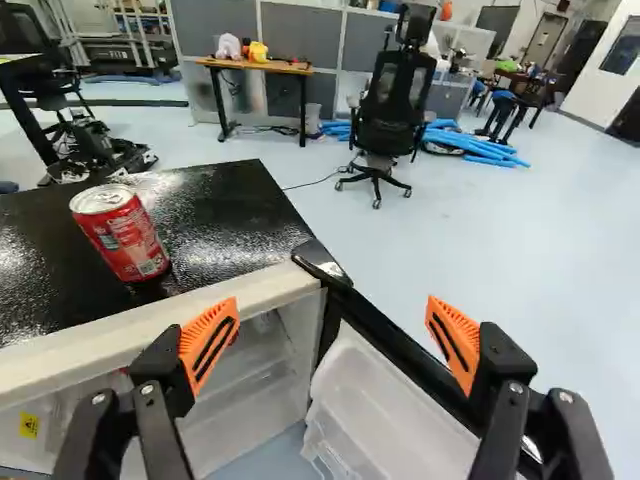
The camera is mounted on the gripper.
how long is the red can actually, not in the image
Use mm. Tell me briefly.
Estimated 111 millimeters.

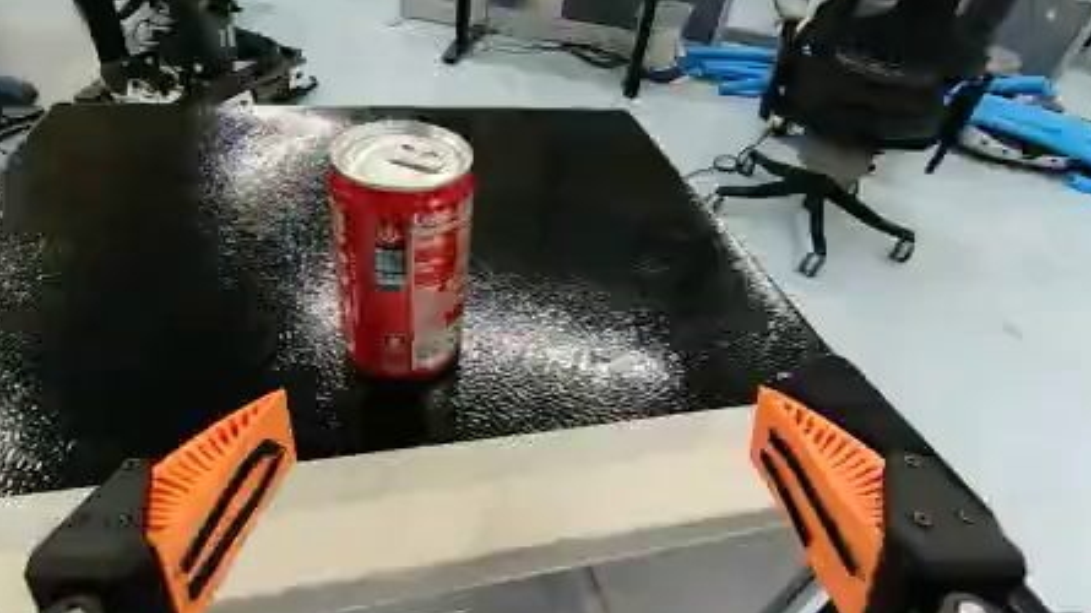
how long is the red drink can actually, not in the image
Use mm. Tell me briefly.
Estimated 113 millimeters.

